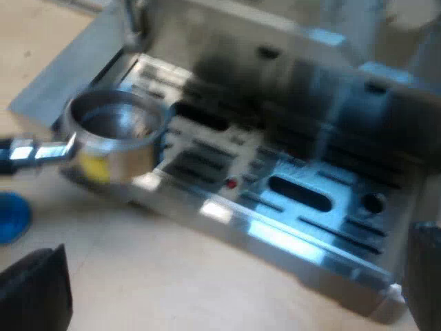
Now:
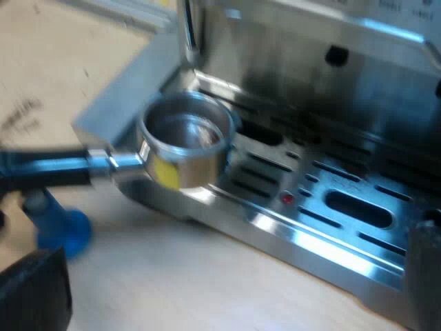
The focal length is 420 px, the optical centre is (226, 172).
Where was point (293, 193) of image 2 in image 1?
[238, 178]
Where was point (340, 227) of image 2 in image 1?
[282, 211]
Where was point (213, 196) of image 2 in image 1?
[156, 180]
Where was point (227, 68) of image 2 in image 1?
[172, 52]
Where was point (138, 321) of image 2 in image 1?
[81, 309]
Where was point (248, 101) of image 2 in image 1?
[197, 86]
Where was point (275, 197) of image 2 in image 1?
[220, 182]
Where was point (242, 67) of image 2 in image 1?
[188, 51]
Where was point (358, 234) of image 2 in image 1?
[299, 217]
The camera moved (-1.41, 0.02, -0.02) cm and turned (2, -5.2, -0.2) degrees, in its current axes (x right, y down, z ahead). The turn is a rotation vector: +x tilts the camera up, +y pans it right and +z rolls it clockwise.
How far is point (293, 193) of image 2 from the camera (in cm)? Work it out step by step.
Same point in image 1: (238, 178)
Lens distortion: small
Corrected for the turn = (238, 178) rotated by (-2, 5.2, 0.2) degrees = (276, 193)
Parallax in x = 276 - 293 = -17 px
Pixels from centre = 276 - 226 = 50 px
Depth = (focal length * move right - pixels from centre * move ahead) / parallax = (420 * (-1.41) - 50 * (-0.02)) / (-17) = (-592.2 - (-1)) / (-17) = -591.2 / (-17) = 34.8 cm
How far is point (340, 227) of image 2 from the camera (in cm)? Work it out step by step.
Same point in image 1: (282, 211)
Lens distortion: small
Corrected for the turn = (282, 211) rotated by (-2, 5.2, 0.2) degrees = (322, 227)
Parallax in x = 322 - 340 = -18 px
Pixels from centre = 322 - 226 = 96 px
Depth = (focal length * move right - pixels from centre * move ahead) / parallax = (420 * (-1.41) - 96 * (-0.02)) / (-18) = (-592.2 - (-1.92)) / (-18) = -590.28 / (-18) = 32.8 cm
